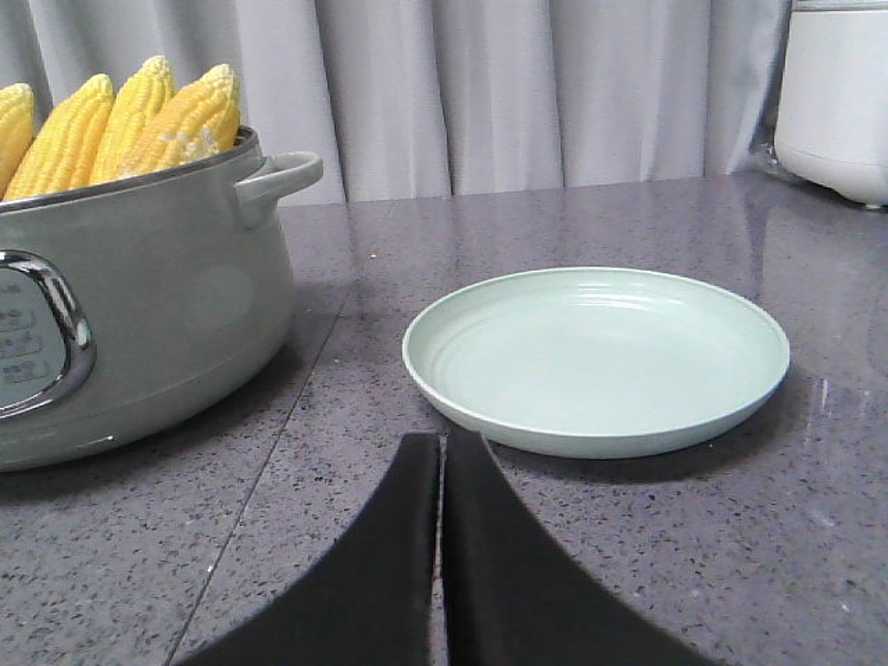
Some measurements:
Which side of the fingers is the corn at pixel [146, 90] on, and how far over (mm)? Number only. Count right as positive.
-184

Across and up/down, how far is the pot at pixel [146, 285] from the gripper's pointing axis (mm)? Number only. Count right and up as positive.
[-132, -30]

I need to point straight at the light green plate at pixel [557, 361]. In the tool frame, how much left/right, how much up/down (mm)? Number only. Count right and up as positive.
[67, -94]

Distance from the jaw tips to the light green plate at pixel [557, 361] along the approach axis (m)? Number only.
0.249

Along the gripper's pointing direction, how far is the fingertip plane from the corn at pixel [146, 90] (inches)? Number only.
14.3

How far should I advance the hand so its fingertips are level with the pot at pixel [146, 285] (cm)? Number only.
19.6

